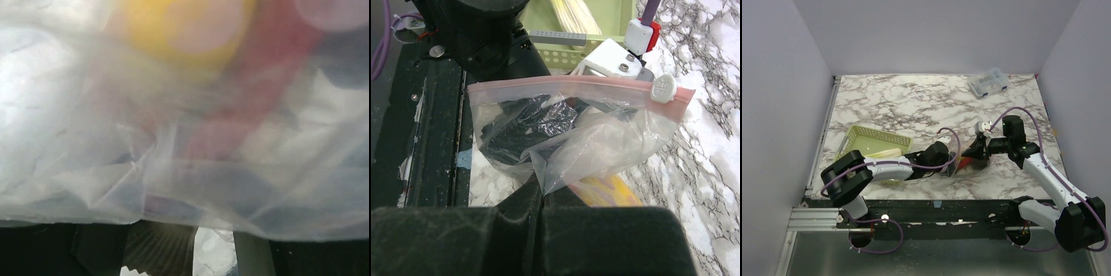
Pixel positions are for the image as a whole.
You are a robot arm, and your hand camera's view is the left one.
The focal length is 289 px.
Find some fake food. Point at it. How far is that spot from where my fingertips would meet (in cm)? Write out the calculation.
Where the fingertips would meet: at (179, 165), depth: about 14.9 cm
Fake food: at (190, 1), depth: about 17.4 cm
Forward = object depth - fingertip depth = 17.4 - 14.9 = 2.5 cm
Right of the fingertips: about 0.5 cm
Down from the fingertips: about -9.7 cm
Total distance = sqrt(forward^2 + right^2 + down^2) = sqrt(2.5^2 + 0.5^2 + (-9.7)^2) = 10.0 cm
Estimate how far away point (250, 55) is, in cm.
19.1
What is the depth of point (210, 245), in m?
0.209
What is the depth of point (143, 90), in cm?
17.1
